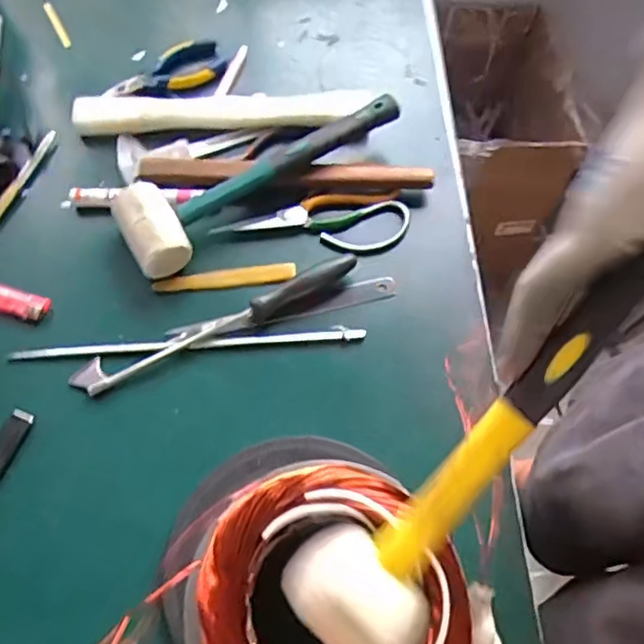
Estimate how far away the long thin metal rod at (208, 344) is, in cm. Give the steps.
Edge pixels: (13, 353), (365, 335)
True span ≈ 30.4 cm
Span in pixels = √((365 − 13)² + (353 − 335)²) = 352 px
Focal length ≈ 620 px
Depth = focal length × true span / span in pixels = 620 × 30.4 / 352 = 53.5 cm
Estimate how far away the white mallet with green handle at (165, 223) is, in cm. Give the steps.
Edge pixels: (127, 245), (389, 94)
True span ≈ 28.8 cm
Span in pixels = √((389 − 127)² + (245 − 94)²) = 302 px
Depth = focal length × true span / span in pixels = 620 × 28.8 / 302 = 59.1 cm
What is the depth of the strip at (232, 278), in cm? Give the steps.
Edge pixels: (151, 287), (296, 271)
True span ≈ 13.2 cm
Span in pixels = √((296 − 151)² + (287 − 271)²) = 146 px
Depth = focal length × true span / span in pixels = 620 × 13.2 / 146 = 56.1 cm
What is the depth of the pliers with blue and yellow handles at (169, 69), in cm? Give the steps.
Edge pixels: (104, 94), (213, 40)
True span ≈ 12.9 cm
Span in pixels = √((213 − 104)² + (94 − 40)²) = 122 px
Depth = focal length × true span / span in pixels = 620 × 12.9 / 122 = 65.6 cm
